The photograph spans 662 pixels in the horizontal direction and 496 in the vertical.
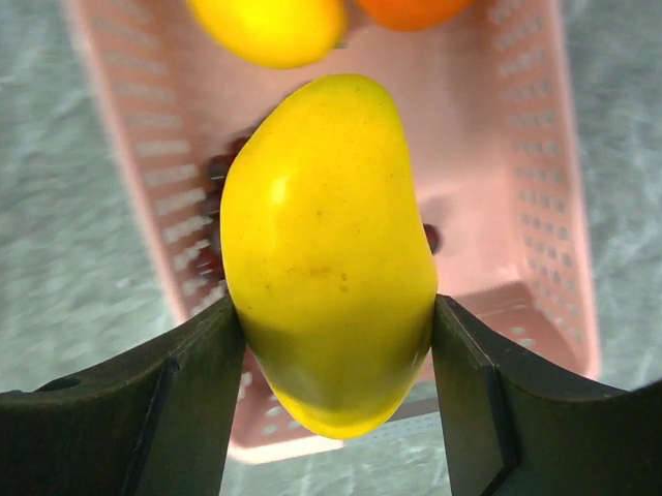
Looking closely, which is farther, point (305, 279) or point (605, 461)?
point (305, 279)

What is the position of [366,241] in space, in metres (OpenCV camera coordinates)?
(0.009, -0.002, 0.109)

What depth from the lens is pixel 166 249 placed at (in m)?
0.228

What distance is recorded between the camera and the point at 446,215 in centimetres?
29.5

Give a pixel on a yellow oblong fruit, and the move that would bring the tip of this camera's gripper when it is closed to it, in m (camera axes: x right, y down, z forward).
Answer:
(327, 248), offset (-0.005, -0.018, -0.042)

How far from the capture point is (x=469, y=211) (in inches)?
11.55

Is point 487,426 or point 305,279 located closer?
point 487,426

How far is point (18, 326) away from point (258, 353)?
11.23 inches

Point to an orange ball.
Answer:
(410, 7)

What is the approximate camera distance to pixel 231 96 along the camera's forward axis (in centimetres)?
28.2

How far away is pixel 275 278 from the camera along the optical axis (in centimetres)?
11.1

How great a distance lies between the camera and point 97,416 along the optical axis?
63 millimetres

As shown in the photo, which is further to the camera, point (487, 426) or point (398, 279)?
point (398, 279)

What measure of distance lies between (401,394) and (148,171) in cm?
16.7

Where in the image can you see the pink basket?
(535, 155)

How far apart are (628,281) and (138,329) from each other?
1.145ft

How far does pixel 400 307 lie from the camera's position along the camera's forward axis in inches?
4.68

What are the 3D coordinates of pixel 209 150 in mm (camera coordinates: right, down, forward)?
(-77, -62, 291)

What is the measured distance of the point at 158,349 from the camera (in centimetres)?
9.6

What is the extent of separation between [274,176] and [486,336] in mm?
61
